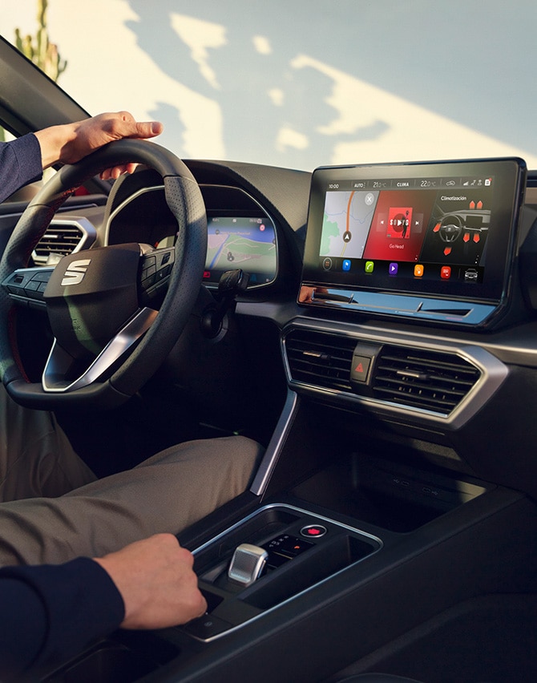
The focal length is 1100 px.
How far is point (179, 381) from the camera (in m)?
1.32
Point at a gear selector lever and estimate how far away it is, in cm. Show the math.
Position in the image: (247, 563)
Opposite edges: (236, 583), (258, 546)
Apparent span = √((258 - 236)² + (583 - 546)²) = 43 px
Actual span ≈ 4.4 cm
Depth = focal length × actual span / apparent span = 1100 × 4.4 / 43 = 112.6 cm
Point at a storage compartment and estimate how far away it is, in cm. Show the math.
Position in the image: (386, 492)
Opposite edges: (295, 487), (482, 492)
Apparent span = √((482 - 295)² + (492 - 487)²) = 187 px
Actual span ≈ 21.8 cm
Depth = focal length × actual span / apparent span = 1100 × 21.8 / 187 = 128.2 cm
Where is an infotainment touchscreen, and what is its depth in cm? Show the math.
Position in the image: (413, 236)
Opposite edges: (305, 250), (515, 223)
Apparent span = √((515 - 305)² + (250 - 223)²) = 212 px
Actual span ≈ 22.9 cm
Depth = focal length × actual span / apparent span = 1100 × 22.9 / 212 = 118.8 cm
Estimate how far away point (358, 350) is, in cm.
120.6
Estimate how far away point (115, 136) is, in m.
1.27
